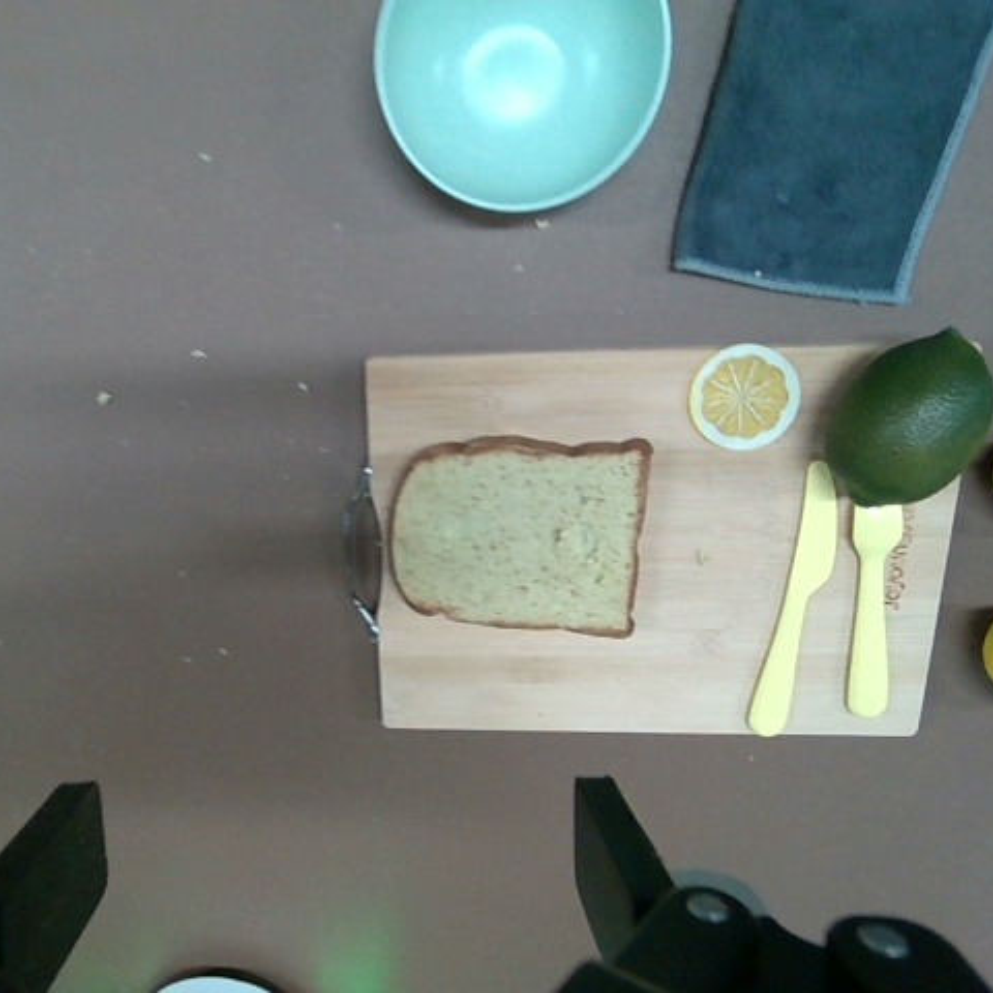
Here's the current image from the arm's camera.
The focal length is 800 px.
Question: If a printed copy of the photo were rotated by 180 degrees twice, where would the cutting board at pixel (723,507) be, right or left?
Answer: right

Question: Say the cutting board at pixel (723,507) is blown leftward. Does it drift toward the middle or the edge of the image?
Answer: the middle

